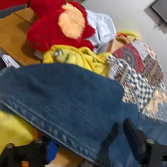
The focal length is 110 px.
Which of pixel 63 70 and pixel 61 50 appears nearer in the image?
pixel 63 70

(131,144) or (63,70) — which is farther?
(63,70)

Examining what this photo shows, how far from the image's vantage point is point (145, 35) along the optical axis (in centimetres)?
113.4

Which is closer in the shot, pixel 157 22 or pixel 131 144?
pixel 131 144

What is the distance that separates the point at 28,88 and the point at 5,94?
0.108 ft

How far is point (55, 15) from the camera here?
0.264 meters

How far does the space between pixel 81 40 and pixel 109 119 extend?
306 millimetres

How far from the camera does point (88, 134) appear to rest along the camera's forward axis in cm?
10.4

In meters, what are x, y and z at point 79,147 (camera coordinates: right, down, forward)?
(-0.005, 0.061, 0.088)

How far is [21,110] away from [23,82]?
0.046 meters

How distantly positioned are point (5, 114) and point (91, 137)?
0.104 metres

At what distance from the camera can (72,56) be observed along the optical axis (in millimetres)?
241

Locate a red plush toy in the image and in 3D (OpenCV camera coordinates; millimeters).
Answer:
(59, 22), at (-73, -179, 270)

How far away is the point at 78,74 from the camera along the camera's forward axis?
0.160m

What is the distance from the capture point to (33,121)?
0.298 feet

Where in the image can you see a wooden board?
[7,33]

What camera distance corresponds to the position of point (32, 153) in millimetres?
60

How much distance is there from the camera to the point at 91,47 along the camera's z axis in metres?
0.420

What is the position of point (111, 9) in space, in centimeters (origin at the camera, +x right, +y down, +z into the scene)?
(33.7, -98.4, 112.6)
